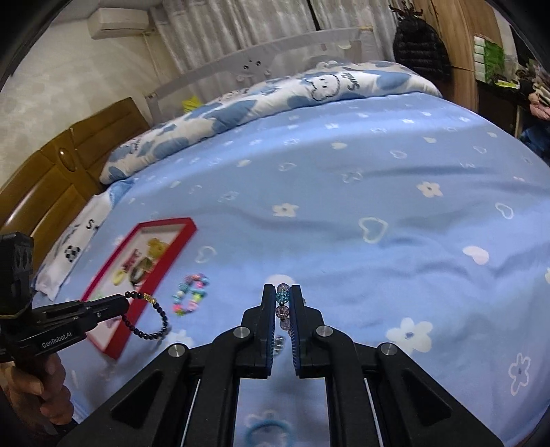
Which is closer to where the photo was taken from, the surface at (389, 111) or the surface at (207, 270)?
The surface at (207, 270).
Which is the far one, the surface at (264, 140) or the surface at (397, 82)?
The surface at (397, 82).
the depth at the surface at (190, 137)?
90 cm.
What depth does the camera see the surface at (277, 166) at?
46 cm.
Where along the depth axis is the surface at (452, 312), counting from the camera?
14 cm.
